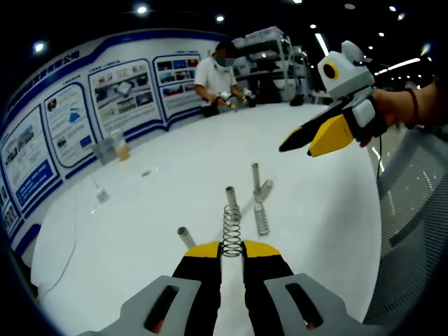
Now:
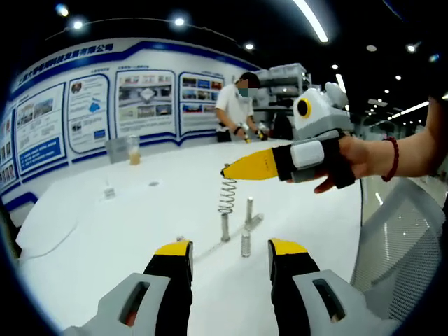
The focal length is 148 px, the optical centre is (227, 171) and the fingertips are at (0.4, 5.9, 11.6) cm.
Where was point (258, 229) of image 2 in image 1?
[270, 198]
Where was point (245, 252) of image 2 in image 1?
[262, 229]
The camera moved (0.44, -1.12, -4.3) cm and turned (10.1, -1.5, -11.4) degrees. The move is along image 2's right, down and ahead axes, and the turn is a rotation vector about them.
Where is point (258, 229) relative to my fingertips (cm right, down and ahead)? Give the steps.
Same point in image 1: (270, 198)
Lens distortion: small
Corrected for the turn = (270, 198) rotated by (-10.1, 1.5, 11.4) degrees = (267, 235)
Disparity in x = 267 - 258 = 9 px, too small to triangulate
Depth ~ 27.8 cm
Right of the camera ~ 6.3 cm
Down from the camera ~ 11.7 cm
Offset = (right, down, depth) - fingertips = (6.3, 11.7, 27.8) - (0.4, 5.9, 11.6) = (5.9, 5.8, 16.2) cm
Would closing now pinch that exact spot? no
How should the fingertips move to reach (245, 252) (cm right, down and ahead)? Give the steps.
Same point in image 1: (262, 229)
Lens distortion: too large to triangulate
Depth ~ 21.7 cm
Right of the camera ~ 3.0 cm
Down from the camera ~ 13.3 cm
Offset = (right, down, depth) - fingertips = (3.0, 13.3, 21.7) - (0.4, 5.9, 11.6) = (2.6, 7.4, 10.1) cm
Would closing now pinch that exact spot? no
